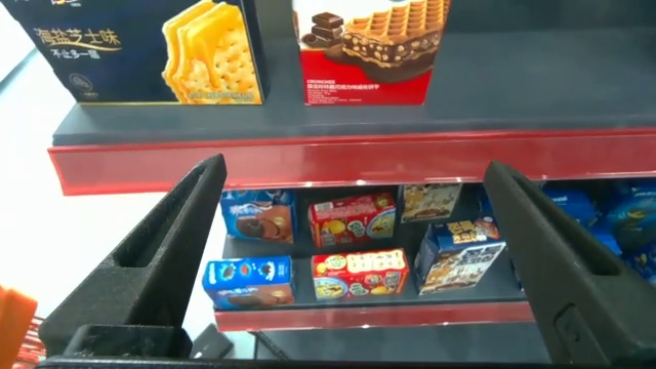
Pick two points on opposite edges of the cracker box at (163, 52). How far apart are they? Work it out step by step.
True size ≈ 15.7 cm
Opposite edges: (41, 52), (253, 52)
Apparent size = 253 - 41 = 212 px
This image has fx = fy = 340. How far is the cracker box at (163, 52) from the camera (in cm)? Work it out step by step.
Distance = focal length * true size / apparent size = 340 * 15.7 / 212 = 25.2 cm
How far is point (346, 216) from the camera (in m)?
0.578
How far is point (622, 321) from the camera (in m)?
0.065
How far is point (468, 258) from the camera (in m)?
0.493
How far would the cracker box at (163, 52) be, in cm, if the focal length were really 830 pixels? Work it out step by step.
Distance = focal length * true size / apparent size = 830 * 15.7 / 212 = 61.5 cm
